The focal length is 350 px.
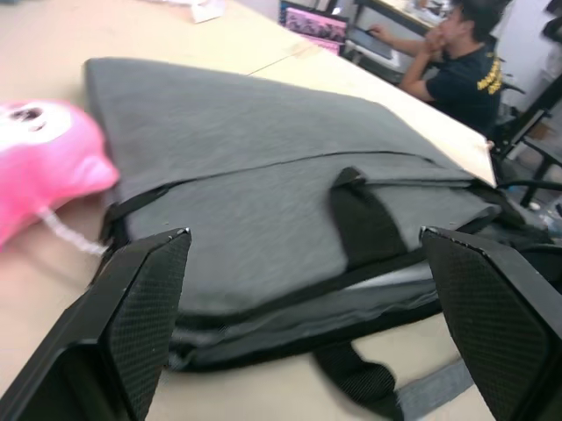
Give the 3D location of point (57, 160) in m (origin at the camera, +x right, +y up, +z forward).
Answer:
(-0.120, 0.027, 0.184)

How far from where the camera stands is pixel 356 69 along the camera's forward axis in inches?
27.76

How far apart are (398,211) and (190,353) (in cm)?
14.3

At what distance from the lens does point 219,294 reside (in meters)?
0.154

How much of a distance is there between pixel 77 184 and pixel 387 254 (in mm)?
174

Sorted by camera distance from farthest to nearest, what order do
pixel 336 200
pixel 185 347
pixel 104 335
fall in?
pixel 336 200
pixel 185 347
pixel 104 335

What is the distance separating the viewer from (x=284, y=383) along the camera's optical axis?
190mm

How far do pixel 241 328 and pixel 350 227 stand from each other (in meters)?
0.082

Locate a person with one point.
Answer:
(457, 61)

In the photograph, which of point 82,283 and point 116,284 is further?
point 82,283

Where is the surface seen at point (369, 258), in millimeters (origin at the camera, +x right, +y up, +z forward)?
(47, -25, 182)

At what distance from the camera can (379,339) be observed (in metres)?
0.233

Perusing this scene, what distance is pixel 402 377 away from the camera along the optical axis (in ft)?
0.716

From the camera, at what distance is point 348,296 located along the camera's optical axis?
0.601 ft

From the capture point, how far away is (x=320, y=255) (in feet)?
0.594

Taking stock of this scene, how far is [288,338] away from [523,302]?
0.441 feet

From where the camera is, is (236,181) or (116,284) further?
(236,181)

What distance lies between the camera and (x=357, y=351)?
8.70 inches
